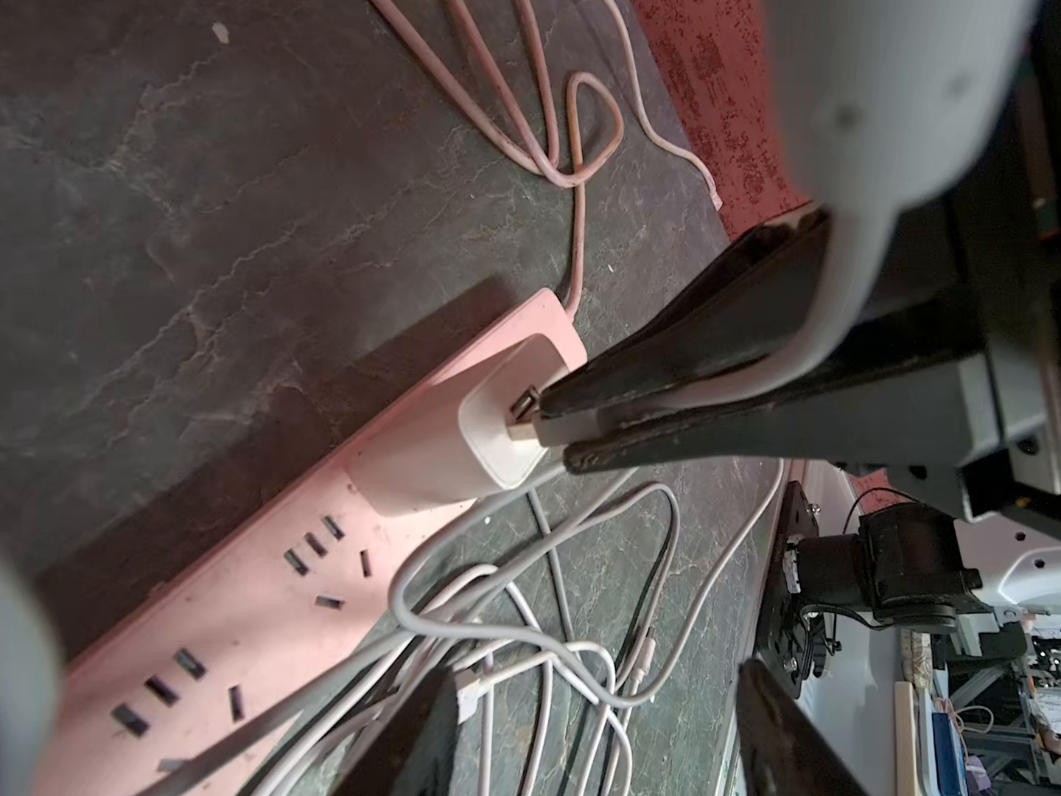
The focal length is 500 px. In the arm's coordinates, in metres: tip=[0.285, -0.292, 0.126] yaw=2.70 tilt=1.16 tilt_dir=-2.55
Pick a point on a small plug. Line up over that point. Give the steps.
Small plug: pixel (520, 428)
Spot straight below the gripper: (352, 673)
Error right in the image ≈ -0.003 m
Error up in the image ≈ 0.055 m
Image right, in the arm's axes = (cos(yaw), sin(yaw)) = (cos(2.70), sin(2.70)) = (-0.904, 0.427)
Image up, in the arm's axes = (-sin(yaw), cos(yaw)) = (-0.427, -0.904)
Move = error right × image right + error up × image up = -0.003 × (-0.904, 0.427) + 0.055 × (-0.427, -0.904) = (-0.021, -0.051) m
New position = tip + move = (0.285, -0.292) + (-0.021, -0.051) = (0.264, -0.343) m
Length of the move = √((-0.021)² + (-0.051)²) = 0.055 m
Lined up before moving (within 0.02 m)? 0.055 ≥ 0.02, so no
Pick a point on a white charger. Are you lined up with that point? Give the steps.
White charger: pixel (443, 457)
Spot straight below the gripper: (352, 673)
Error right in the image ≈ -0.016 m, after correcting for the viewing angle (in raw pixels, the point is right of the landing spot)
Error up in the image ≈ 0.048 m
Image right, in the arm's axes = (cos(yaw), sin(yaw)) = (cos(2.70), sin(2.70)) = (-0.904, 0.427)
Image up, in the arm's axes = (-sin(yaw), cos(yaw)) = (-0.427, -0.904)
Move = error right × image right + error up × image up = -0.016 × (-0.904, 0.427) + 0.048 × (-0.427, -0.904) = (-0.006, -0.050) m
New position = tip + move = (0.285, -0.292) + (-0.006, -0.050) = (0.279, -0.342) m
Length of the move = √((-0.006)² + (-0.050)²) = 0.050 m
Lined up (within 0.02 m)? 0.050 ≥ 0.02, so no
